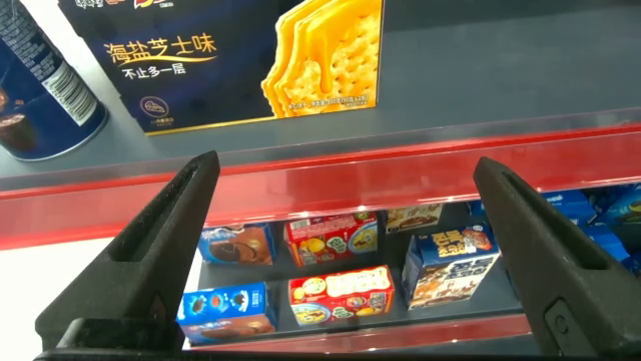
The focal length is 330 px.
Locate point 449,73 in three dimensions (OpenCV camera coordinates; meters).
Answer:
(0.097, -0.083, 0.245)

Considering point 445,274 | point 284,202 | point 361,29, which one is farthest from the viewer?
point 445,274

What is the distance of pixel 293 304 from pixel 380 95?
0.33m

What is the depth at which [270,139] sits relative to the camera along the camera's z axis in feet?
0.70

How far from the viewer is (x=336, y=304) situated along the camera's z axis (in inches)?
18.36

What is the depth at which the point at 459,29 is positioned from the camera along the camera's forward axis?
280 millimetres

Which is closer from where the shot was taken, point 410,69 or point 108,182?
point 108,182

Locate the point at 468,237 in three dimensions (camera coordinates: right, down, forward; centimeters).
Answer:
(19.3, 6.8, 42.4)

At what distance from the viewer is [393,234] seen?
581mm

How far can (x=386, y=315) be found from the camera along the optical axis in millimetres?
503

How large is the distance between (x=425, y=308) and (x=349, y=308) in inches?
4.93

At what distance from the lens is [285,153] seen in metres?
0.21

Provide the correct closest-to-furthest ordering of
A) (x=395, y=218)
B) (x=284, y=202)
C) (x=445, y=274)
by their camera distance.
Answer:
(x=284, y=202), (x=445, y=274), (x=395, y=218)

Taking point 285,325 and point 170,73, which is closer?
point 170,73

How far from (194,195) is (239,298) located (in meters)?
0.39

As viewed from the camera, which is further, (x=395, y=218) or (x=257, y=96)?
(x=395, y=218)

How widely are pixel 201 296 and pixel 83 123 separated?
312mm

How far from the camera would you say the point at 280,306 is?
0.51 meters

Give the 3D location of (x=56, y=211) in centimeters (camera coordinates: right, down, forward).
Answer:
(-17.1, 1.7, 21.0)

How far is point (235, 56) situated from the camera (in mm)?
187

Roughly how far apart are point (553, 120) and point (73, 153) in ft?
1.04

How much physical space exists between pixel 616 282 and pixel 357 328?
0.47 meters

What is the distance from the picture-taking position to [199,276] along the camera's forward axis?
567mm
